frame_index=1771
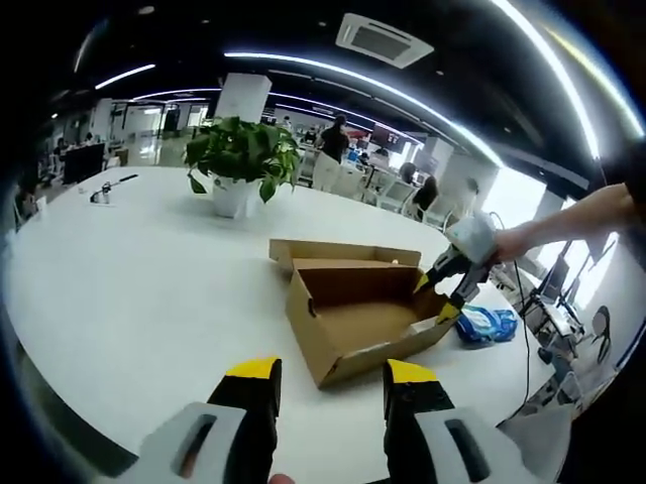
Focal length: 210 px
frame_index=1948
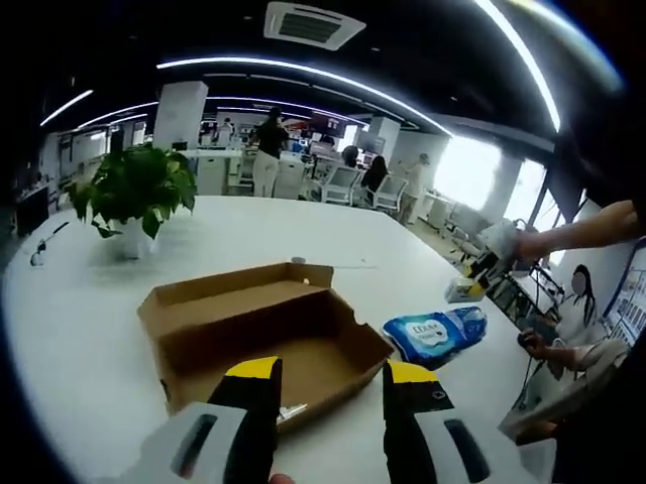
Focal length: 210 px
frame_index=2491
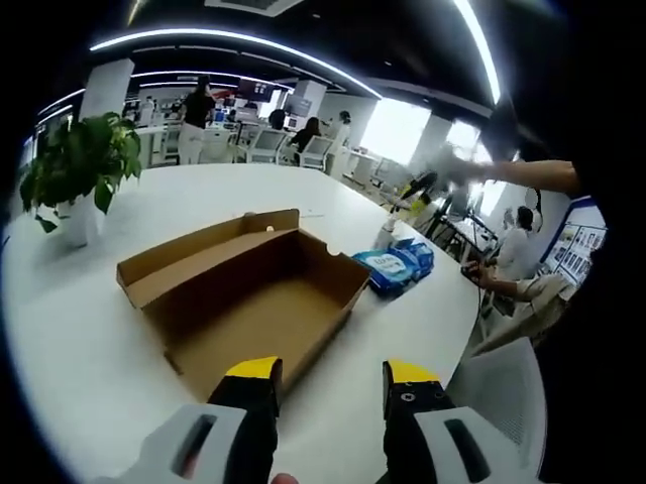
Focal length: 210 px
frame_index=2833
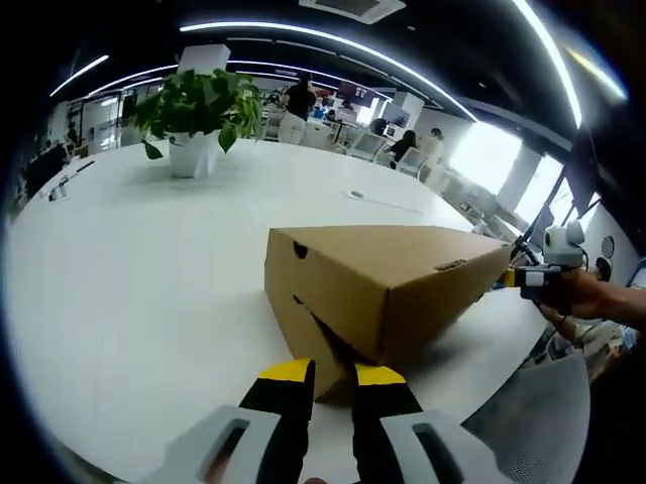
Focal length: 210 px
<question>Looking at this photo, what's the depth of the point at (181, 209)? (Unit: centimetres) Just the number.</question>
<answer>33</answer>
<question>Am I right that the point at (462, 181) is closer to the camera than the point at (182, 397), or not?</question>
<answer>No</answer>
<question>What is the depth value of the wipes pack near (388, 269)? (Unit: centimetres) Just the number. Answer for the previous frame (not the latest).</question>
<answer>45</answer>
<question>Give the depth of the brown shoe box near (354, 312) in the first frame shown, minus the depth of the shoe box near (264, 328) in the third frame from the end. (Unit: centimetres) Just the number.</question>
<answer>9</answer>
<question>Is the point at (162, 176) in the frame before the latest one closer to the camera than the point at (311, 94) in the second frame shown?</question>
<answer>Yes</answer>
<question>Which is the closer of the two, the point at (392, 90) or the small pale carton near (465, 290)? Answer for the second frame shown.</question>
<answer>small pale carton near (465, 290)</answer>
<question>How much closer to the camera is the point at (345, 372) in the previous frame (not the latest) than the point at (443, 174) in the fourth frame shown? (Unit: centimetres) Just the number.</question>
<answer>332</answer>
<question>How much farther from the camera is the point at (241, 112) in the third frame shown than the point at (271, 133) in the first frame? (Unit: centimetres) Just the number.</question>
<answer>192</answer>
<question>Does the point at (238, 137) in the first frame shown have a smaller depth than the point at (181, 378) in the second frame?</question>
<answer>No</answer>
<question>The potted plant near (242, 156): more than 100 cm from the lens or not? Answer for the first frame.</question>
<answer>No</answer>
